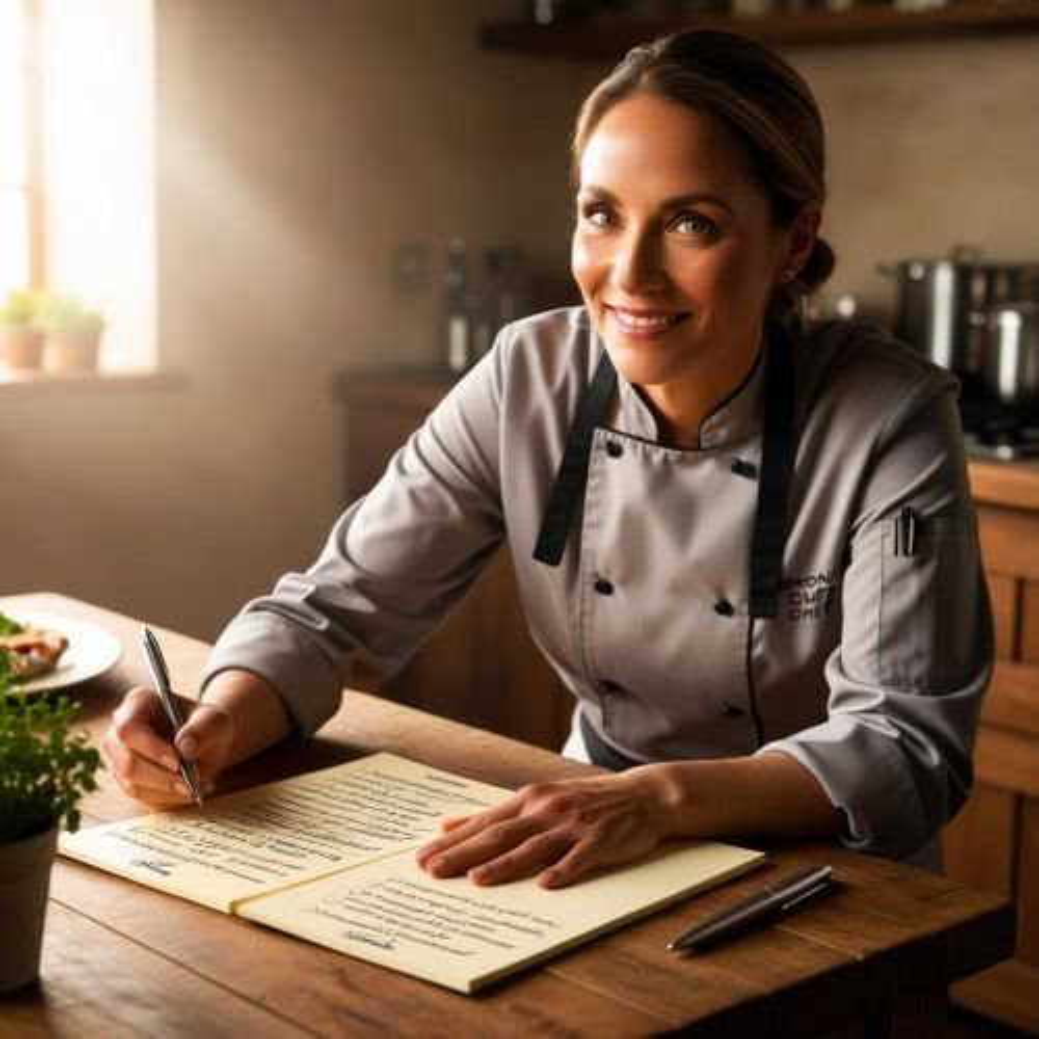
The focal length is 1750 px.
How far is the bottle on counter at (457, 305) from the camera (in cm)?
390.4
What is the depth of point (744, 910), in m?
1.171
